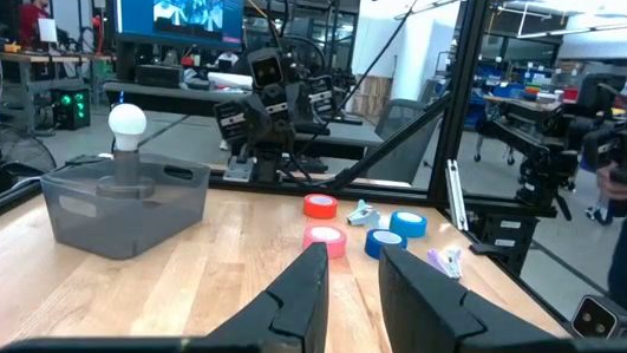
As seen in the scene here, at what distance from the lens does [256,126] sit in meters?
0.59

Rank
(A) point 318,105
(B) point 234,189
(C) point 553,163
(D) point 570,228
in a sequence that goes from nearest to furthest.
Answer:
(A) point 318,105, (B) point 234,189, (C) point 553,163, (D) point 570,228

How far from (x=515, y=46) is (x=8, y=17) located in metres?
5.72

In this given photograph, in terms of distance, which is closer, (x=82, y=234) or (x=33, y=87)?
(x=82, y=234)

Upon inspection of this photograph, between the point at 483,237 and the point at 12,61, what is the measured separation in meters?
5.03

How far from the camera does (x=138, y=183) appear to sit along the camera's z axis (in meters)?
0.57

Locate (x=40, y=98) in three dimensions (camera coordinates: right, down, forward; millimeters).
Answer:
(-3104, -885, 4357)

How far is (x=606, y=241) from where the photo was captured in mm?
3115

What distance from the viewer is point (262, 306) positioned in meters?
0.07

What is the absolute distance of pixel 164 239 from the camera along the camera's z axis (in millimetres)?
525

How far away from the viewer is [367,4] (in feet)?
12.21

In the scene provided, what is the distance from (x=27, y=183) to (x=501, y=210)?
890mm

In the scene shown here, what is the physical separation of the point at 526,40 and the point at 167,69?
4.86m

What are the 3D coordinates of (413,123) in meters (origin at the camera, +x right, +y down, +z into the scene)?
(0.199, -0.105, 0.761)

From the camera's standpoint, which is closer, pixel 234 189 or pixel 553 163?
pixel 234 189

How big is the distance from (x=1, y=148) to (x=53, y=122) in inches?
100.41

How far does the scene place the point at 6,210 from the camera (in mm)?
545

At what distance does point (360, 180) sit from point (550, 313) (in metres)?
0.46

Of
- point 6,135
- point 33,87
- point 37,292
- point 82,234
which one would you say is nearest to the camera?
point 37,292

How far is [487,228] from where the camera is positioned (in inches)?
32.30

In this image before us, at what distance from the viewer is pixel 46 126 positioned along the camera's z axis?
4.41 meters

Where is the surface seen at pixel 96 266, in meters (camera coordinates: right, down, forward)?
(-0.251, 0.104, 0.438)

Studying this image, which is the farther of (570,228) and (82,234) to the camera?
(570,228)
